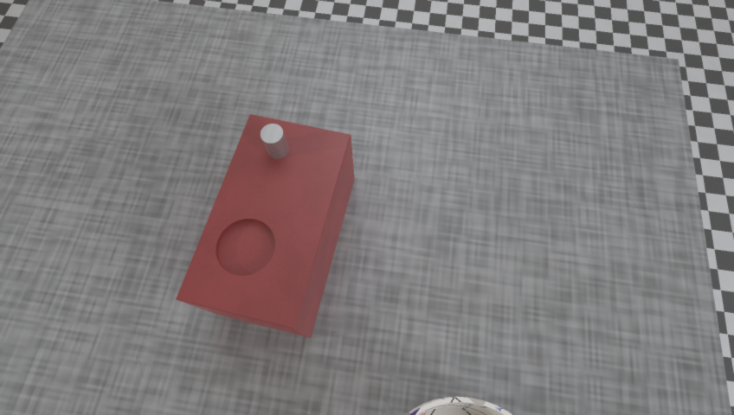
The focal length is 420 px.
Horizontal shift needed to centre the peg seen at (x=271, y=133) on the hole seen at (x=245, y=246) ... 6.0 centimetres
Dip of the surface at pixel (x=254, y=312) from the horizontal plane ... 0°
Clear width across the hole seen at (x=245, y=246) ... 3.2 centimetres
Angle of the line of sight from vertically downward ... 21°
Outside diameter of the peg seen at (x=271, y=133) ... 1.2 centimetres
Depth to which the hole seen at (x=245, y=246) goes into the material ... 0.4 centimetres
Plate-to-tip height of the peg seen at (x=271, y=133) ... 1.8 centimetres
